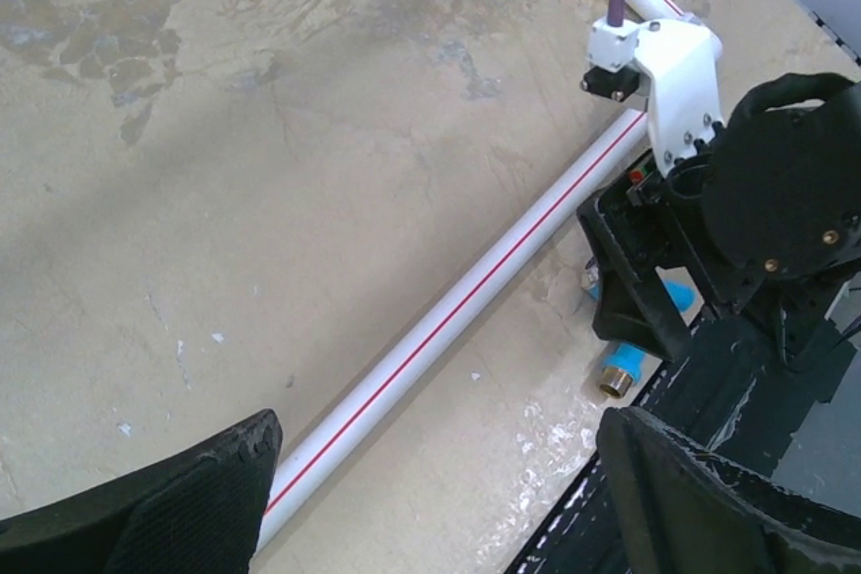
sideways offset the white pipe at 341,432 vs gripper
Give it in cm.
left: 7.4 centimeters
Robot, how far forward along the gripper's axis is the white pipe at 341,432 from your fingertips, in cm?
9.9 centimeters
